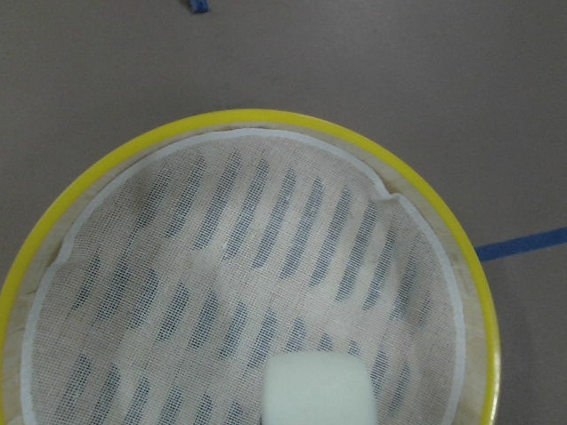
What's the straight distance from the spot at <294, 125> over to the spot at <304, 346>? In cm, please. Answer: 11.0 centimetres
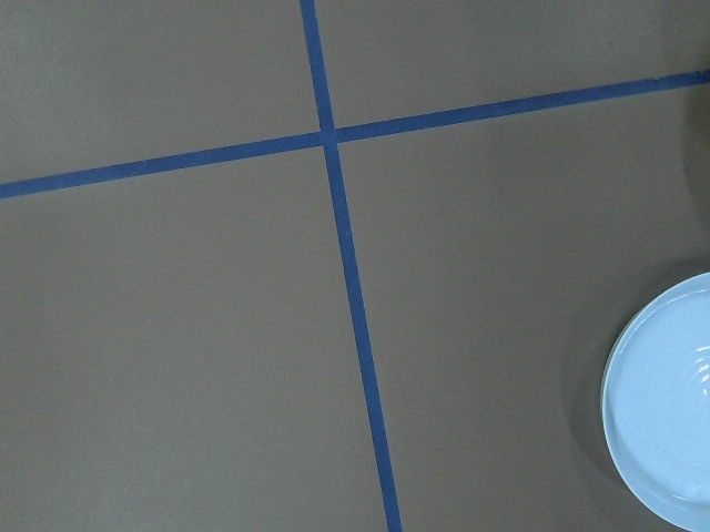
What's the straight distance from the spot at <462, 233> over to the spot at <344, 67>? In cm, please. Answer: 14.1 centimetres
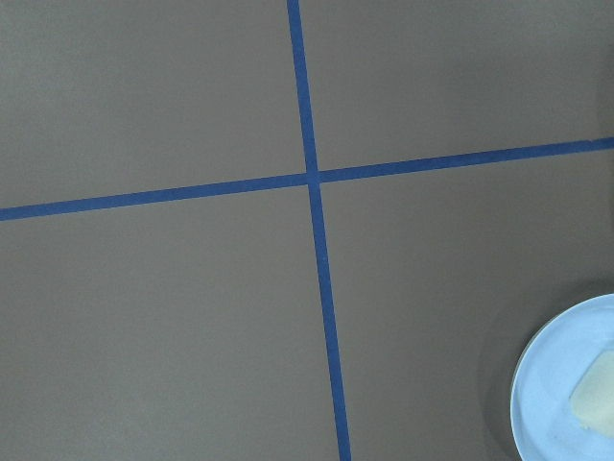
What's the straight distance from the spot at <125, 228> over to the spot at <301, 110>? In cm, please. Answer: 17.7 centimetres
